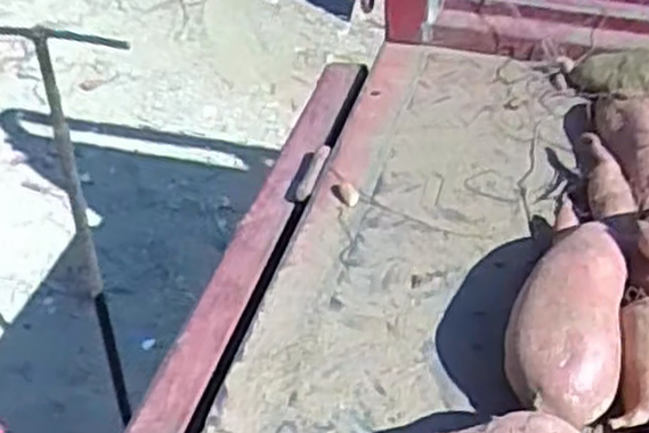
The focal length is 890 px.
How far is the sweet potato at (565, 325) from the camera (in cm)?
55.4
